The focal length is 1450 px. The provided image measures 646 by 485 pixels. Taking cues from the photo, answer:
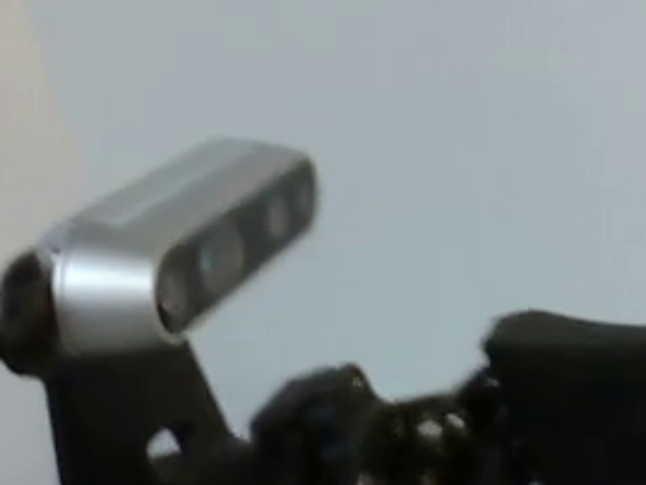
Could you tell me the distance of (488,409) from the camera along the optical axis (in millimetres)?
282

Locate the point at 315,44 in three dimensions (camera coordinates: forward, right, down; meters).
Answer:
(0.950, -0.004, -0.128)

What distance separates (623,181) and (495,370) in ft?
1.811

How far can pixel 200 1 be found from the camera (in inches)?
40.05

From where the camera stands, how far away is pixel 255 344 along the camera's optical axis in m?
1.150

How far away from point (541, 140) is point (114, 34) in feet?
1.308

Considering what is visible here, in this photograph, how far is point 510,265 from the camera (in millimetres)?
906

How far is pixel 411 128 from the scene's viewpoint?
91.8cm

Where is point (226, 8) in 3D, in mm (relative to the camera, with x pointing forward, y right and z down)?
(1002, -64, -158)

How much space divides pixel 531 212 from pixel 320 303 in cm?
24.1

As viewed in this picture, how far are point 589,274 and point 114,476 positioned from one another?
0.608 m

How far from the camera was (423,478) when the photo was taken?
267 millimetres

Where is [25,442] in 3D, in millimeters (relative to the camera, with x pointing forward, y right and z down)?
(1196, -241, 164)

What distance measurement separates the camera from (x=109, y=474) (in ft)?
0.943

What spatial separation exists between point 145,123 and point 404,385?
0.947ft

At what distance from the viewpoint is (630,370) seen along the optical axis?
0.899 ft

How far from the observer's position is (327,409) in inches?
10.30

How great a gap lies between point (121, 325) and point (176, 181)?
2.01 inches
